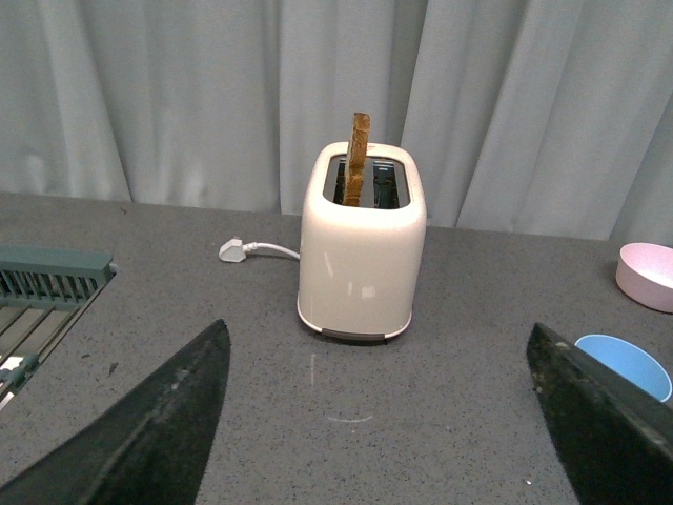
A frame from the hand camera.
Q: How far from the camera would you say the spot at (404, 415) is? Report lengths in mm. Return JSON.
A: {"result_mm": 409}
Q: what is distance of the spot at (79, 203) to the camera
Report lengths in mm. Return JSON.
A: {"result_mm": 732}
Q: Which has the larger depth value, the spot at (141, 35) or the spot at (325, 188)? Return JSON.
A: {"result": "spot at (141, 35)"}
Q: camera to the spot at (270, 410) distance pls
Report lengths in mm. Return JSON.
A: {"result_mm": 403}
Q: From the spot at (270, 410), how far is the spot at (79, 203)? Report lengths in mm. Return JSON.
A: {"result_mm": 564}
